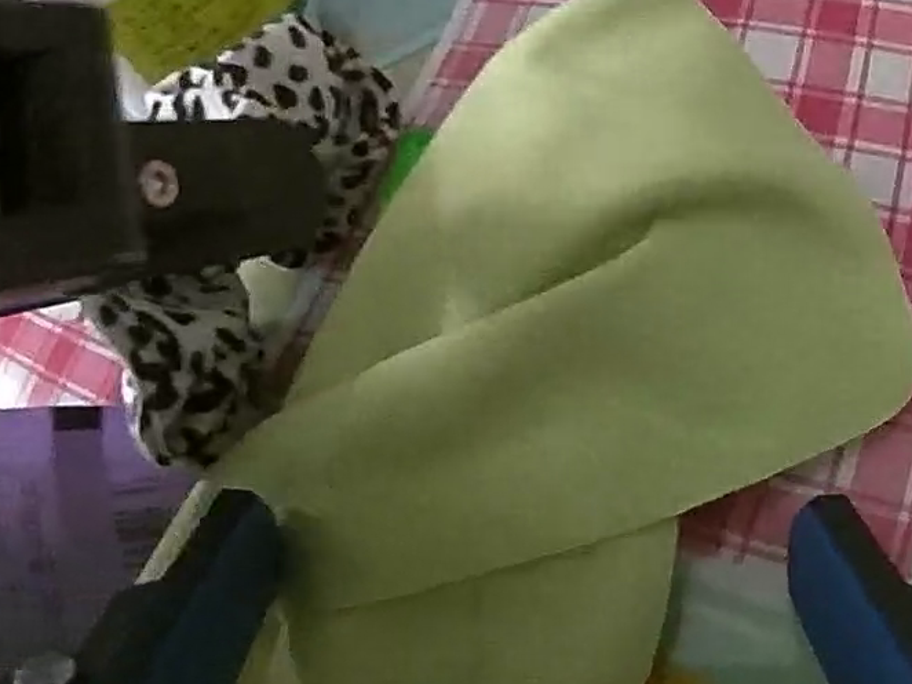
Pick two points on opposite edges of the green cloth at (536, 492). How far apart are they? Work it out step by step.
Actual size ≈ 6.5 cm
Edge pixels: (317, 332), (670, 590)
Size in the image = √((670 − 317)² + (590 − 332)²) = 437 px
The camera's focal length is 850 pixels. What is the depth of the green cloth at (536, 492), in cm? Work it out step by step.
Depth = focal length × actual size / size in the image = 850 × 6.5 / 437 = 12.6 cm
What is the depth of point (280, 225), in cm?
11.4
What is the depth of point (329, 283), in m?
0.168
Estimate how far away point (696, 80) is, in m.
0.124
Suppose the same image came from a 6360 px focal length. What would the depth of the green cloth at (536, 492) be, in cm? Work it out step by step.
Depth = focal length × actual size / size in the image = 6360 × 6.5 / 437 = 94.6 cm
